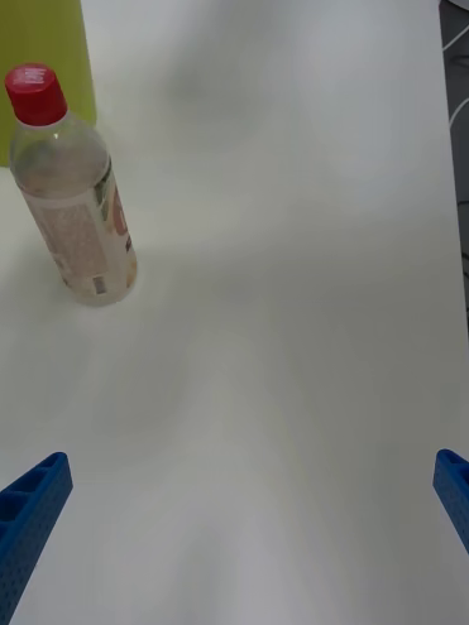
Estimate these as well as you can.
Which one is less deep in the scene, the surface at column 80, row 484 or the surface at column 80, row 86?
the surface at column 80, row 484
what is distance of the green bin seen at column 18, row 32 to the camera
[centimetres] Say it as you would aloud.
forty-three centimetres
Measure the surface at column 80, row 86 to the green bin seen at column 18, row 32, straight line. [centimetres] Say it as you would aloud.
ten centimetres
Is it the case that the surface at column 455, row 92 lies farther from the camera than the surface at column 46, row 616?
yes
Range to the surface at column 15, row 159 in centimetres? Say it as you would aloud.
thirty-four centimetres
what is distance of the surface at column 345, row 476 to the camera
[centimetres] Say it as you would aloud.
thirty-nine centimetres
